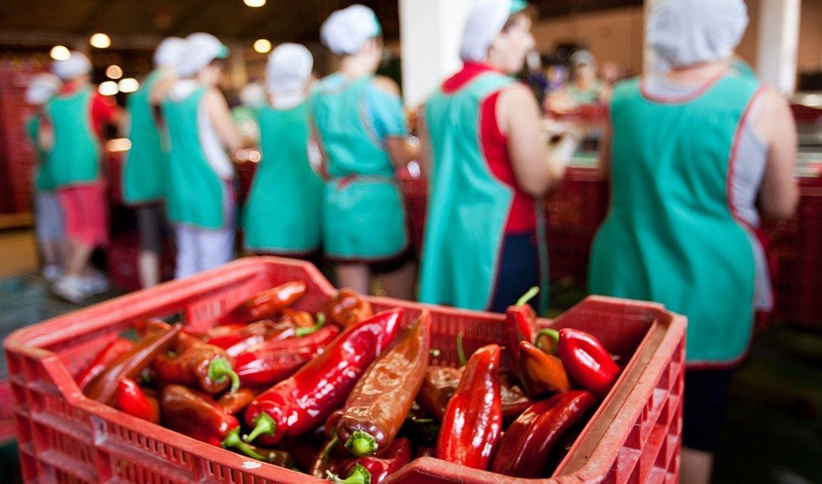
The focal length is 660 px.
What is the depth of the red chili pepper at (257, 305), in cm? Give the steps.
Endpoints: (219, 324), (306, 286)
Actual size ≈ 23.9 cm
Size in pixels = √((306 - 219)² + (324 - 286)²) = 95 px
Distance = focal length × actual size / size in pixels = 660 × 23.9 / 95 = 166.0 cm
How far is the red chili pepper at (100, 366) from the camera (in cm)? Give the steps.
Endpoints: (77, 383), (128, 339)
Actual size ≈ 14.6 cm
Size in pixels = √((128 - 77)² + (383 - 339)²) = 67 px
Distance = focal length × actual size / size in pixels = 660 × 14.6 / 67 = 143.8 cm
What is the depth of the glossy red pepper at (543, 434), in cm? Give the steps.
Endpoints: (571, 390), (507, 475)
Actual size ≈ 16.8 cm
Size in pixels = √((571 - 507)² + (475 - 390)²) = 106 px
Distance = focal length × actual size / size in pixels = 660 × 16.8 / 106 = 104.6 cm
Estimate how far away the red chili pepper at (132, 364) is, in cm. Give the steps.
Endpoints: (177, 324), (100, 402)
Actual size ≈ 22.5 cm
Size in pixels = √((177 - 100)² + (402 - 324)²) = 110 px
Distance = focal length × actual size / size in pixels = 660 × 22.5 / 110 = 135.0 cm
